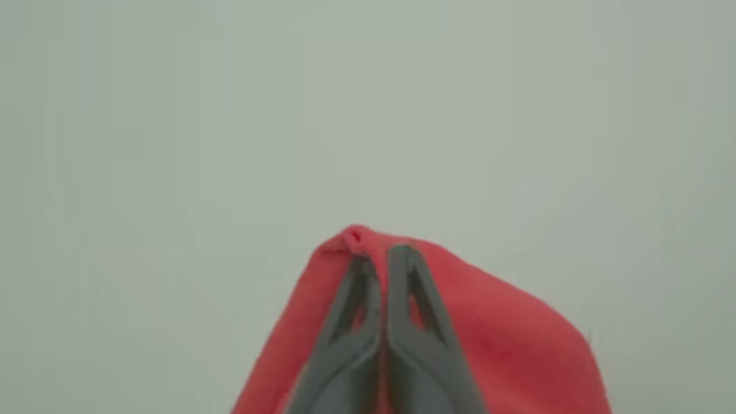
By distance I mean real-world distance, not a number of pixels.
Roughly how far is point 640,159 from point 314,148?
0.883ft

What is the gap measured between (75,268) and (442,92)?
353mm

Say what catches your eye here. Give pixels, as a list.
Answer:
- red garment (541, 380)

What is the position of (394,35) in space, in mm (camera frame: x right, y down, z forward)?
(23, -142, 453)

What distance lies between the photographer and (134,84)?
46.5 centimetres

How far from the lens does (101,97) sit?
1.528ft

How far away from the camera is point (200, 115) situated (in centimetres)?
46.4

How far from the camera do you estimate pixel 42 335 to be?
0.475m

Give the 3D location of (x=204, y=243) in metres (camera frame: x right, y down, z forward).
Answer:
(-0.140, 0.031, 0.465)

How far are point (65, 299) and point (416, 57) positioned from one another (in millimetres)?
372

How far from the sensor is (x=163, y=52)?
1.522 ft

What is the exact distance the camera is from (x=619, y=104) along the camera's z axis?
0.438 metres

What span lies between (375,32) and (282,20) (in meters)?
0.079

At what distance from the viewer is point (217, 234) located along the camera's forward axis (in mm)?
465

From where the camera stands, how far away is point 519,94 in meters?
0.446
